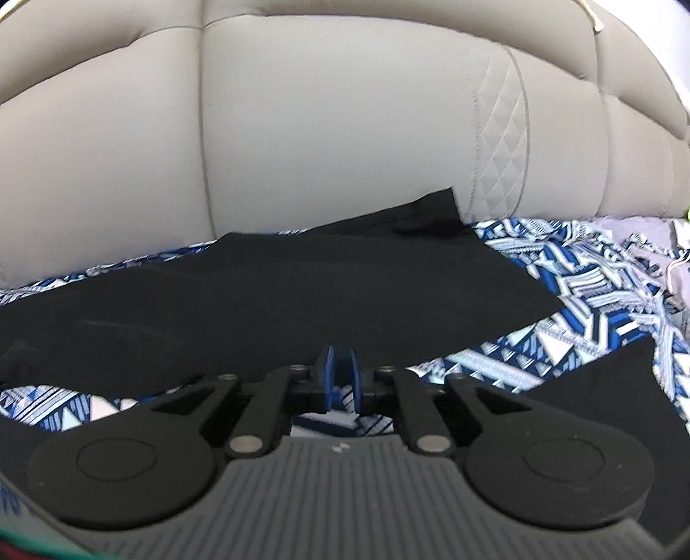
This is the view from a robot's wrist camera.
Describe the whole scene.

A black gripper with blue fingertips reaches in from the bottom of the view, over black fabric lying on a blue, white and black geometric-patterned cloth. Behind it is a padded light grey or beige backrest with stitched seams and a diamond-quilted strip. Some pale purple fabric is partly visible at the right edge.

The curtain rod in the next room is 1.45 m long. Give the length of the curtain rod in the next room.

1.45 m

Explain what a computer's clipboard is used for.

It temporarily holds copied or cut data so that it can be pasted somewhere else.

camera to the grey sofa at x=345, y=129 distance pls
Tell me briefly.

The grey sofa at x=345, y=129 sits about 11.9 inches away.

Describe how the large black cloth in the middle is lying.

It is spread out mostly flat, with its far edge raised or folded up a little.

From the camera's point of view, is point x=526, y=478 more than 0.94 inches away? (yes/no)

Yes

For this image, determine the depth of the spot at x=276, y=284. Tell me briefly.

9.5 inches, roughly.

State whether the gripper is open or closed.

Nearly closed, with a narrow gap

